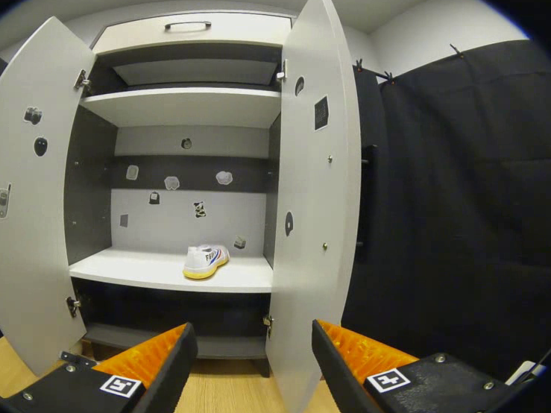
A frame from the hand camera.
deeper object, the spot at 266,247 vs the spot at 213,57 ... The spot at 266,247
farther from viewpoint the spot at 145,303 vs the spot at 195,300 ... The spot at 195,300
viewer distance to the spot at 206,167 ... 74 cm
